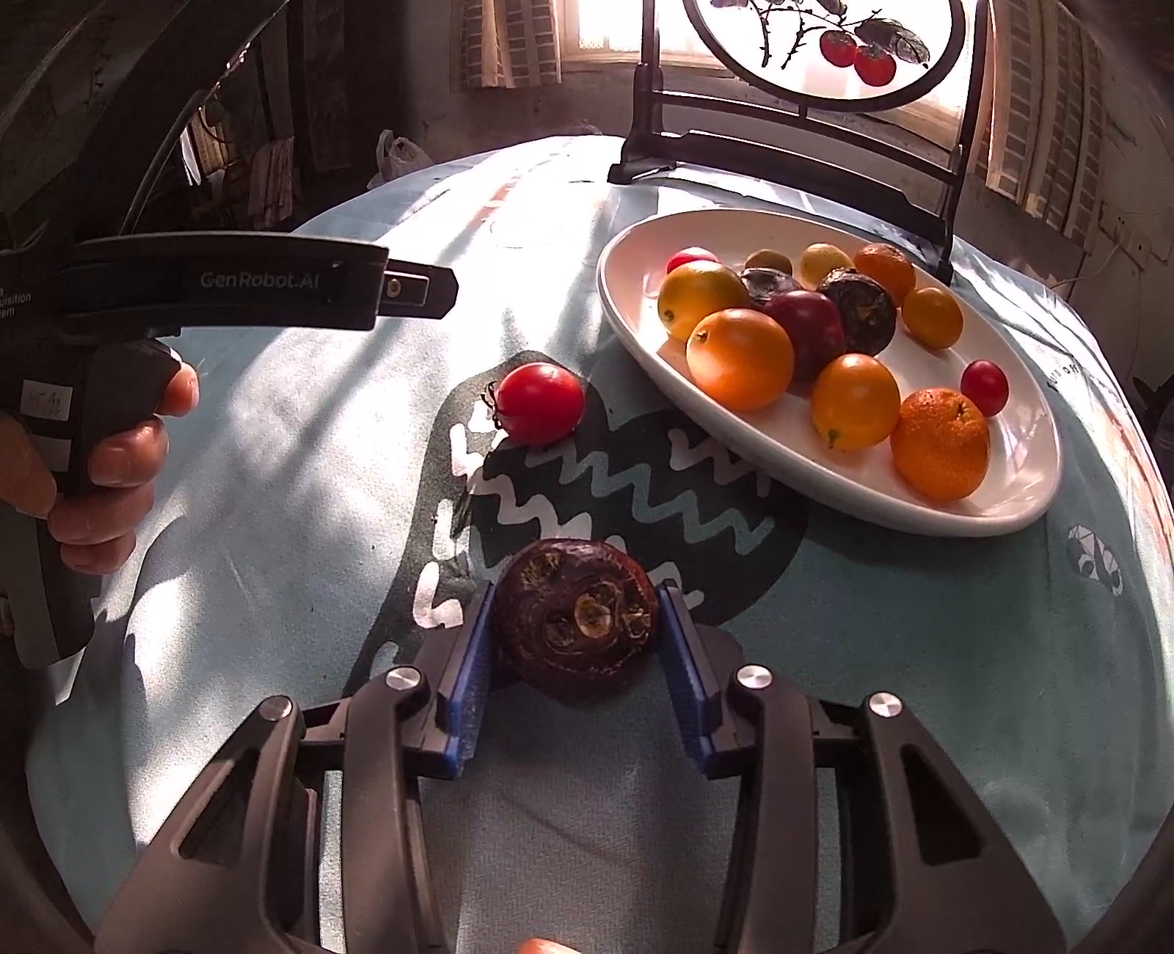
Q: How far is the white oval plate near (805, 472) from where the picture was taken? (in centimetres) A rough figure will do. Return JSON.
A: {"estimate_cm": 11}
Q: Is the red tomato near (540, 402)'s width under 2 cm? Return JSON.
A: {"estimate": false}
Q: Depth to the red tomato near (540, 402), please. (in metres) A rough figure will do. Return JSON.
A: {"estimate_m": 0.16}
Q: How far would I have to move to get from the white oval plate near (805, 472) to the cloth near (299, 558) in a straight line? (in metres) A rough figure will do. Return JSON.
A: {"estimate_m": 0.17}
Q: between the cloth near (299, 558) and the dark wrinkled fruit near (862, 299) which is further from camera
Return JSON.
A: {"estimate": "dark wrinkled fruit"}
